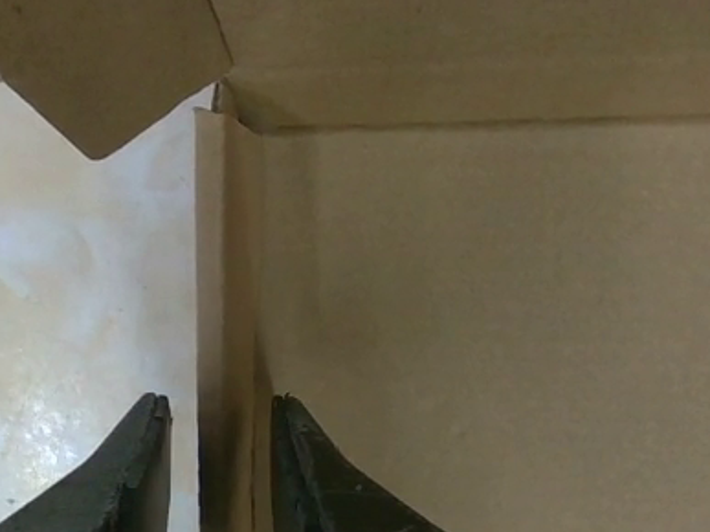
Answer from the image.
[request] the depth at point column 593, row 323?
[reply] 16.0cm
[request] From where this photo was taken, how far away is point column 19, row 387?
[reply] 16.4cm
[request] From the camera's point of view, is the plain brown corrugated-cardboard paper box at column 622, row 336 or point column 632, row 10 farther away?
[reply] the plain brown corrugated-cardboard paper box at column 622, row 336
[request] What's the camera's distance to point column 472, row 162?
[reply] 15.9cm
[request] 7cm — is point column 485, row 178 closer than that to the camera? Return a boolean.
[reply] false
